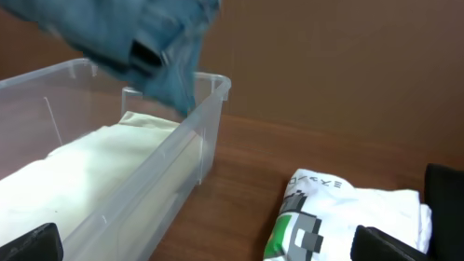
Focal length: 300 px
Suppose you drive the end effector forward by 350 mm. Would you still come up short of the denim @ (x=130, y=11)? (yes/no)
no
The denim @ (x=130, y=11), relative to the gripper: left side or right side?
left
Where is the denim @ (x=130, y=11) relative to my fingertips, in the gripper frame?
61 mm left, 58 mm up, 161 mm forward
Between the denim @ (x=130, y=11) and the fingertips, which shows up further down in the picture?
the fingertips
